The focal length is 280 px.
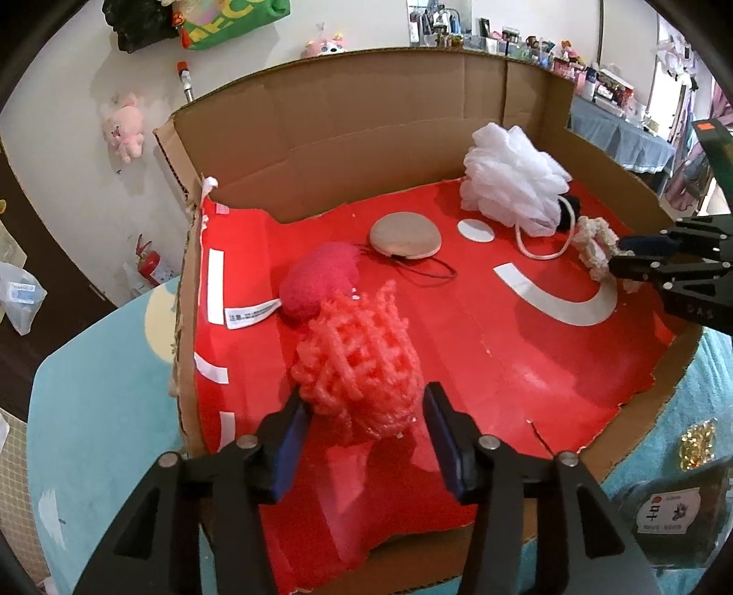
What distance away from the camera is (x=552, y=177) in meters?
0.171

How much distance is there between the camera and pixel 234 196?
0.194 meters

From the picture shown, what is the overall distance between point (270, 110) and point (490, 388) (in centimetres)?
23.1

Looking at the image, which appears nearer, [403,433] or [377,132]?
[403,433]

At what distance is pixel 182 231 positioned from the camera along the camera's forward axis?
1018 millimetres

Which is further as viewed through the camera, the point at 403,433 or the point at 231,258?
the point at 231,258

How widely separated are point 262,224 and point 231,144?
2.79 inches

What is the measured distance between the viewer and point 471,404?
0.460 ft

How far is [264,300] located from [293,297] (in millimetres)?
23

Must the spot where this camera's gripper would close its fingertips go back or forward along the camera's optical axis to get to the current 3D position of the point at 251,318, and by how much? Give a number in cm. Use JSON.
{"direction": "forward", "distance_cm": 2.2}

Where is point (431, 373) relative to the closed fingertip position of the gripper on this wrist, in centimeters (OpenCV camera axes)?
(3.6, -0.4, 2.2)

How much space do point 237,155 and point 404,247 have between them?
0.144 metres

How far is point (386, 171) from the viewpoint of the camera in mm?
228

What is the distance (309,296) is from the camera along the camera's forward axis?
15.4cm

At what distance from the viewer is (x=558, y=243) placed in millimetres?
201

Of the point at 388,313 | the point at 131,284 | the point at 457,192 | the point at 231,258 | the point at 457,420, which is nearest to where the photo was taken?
the point at 457,420

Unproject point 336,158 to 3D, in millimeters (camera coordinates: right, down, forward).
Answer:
(-25, -130, 202)

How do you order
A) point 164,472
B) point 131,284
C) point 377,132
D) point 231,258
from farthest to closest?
point 131,284
point 377,132
point 231,258
point 164,472

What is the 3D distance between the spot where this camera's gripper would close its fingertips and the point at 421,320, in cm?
6.2

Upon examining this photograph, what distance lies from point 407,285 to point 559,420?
0.131 m

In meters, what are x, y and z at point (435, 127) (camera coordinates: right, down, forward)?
(0.061, -0.169, 0.203)

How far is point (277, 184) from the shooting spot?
20.2 centimetres

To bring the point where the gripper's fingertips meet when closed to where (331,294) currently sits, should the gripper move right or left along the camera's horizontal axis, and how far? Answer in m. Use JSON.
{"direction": "left", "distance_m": 0.020}

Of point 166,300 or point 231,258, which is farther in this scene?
point 166,300

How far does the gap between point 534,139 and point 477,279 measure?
8.43 inches

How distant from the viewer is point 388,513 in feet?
0.363

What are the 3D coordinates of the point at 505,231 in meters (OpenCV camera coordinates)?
(0.118, -0.073, 0.210)
